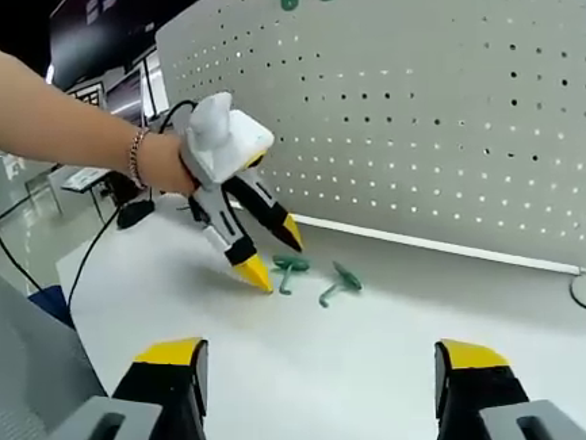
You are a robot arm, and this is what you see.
Operator: Give the depth of pixel column 385, row 364 relative to the camera. Use a full sentence.
Robot: In camera coordinates, pixel column 385, row 364 has a depth of 20.4 cm.
Operator: Figure out the depth difference between pixel column 169, row 286 and the closer pixel column 154, row 134
Use a full sentence.
Robot: Subtracting the depth of pixel column 154, row 134 from that of pixel column 169, row 286 gives 7.5 cm.
Operator: distance from camera to pixel column 145, row 27? Use a full sentence.
Robot: From the lens, pixel column 145, row 27 is about 52.1 cm away.
Operator: Can you measure pixel column 169, row 286 to pixel column 356, row 215? Use a full sentence.
Robot: Measured in 3D, the distance from pixel column 169, row 286 to pixel column 356, row 215 is 26.5 cm.
Operator: Say which is nearer to the lens: pixel column 142, row 364 or pixel column 356, row 215. Use a full sentence.
Robot: Between pixel column 142, row 364 and pixel column 356, row 215, the one closer to the camera is pixel column 142, row 364.
Operator: How much distance separates the camera from pixel column 317, row 91? Use a full sentence.
Robot: The camera sees pixel column 317, row 91 at a depth of 30.8 cm.
Operator: How much distance lies between pixel column 154, row 134 and pixel column 385, row 364, point to point? Use a full sentence.
Robot: The actual distance between pixel column 154, row 134 and pixel column 385, row 364 is close to 31.5 cm.
